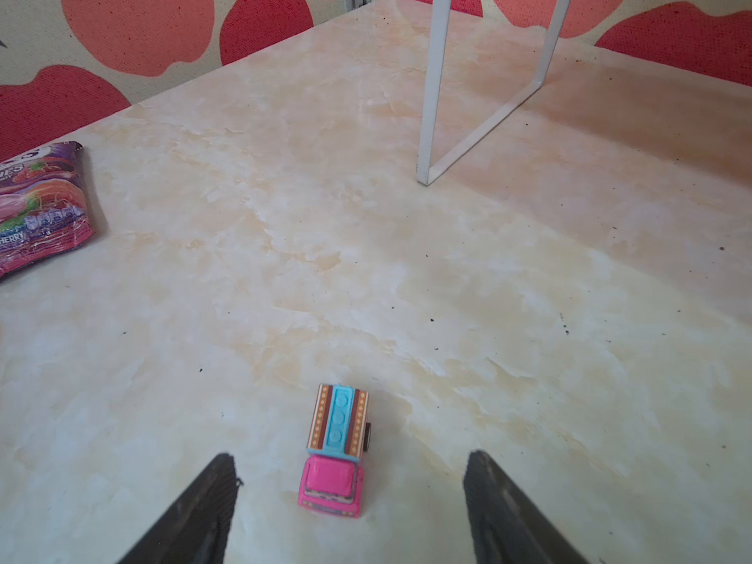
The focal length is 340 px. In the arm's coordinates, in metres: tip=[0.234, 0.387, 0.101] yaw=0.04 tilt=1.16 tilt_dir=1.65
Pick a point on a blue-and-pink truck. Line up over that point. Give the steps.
Blue-and-pink truck: at (335, 452)
Where the gripper would land: (364, 517)
Gap right in the image ≈ -0.011 m
Gap up in the image ≈ 0.019 m
Image right, in the arm's axes = (cos(yaw), sin(yaw)) = (cos(0.04), sin(0.04)) = (0.999, 0.040)
Image up, in the arm's axes = (-sin(yaw), cos(yaw)) = (-0.040, 0.999)
Move = gap right * image right + gap up * image up = -0.011 * (0.999, 0.040) + 0.019 * (-0.040, 0.999) = (-0.012, 0.019) m
Target = tip + move = (0.234, 0.387) + (-0.012, 0.019) = (0.222, 0.406) m
Distance to move = sqrt((-0.012)^2 + 0.019^2) = 0.022 m
Lined up already (within 0.02 m)? 0.022 >= 0.02, so no
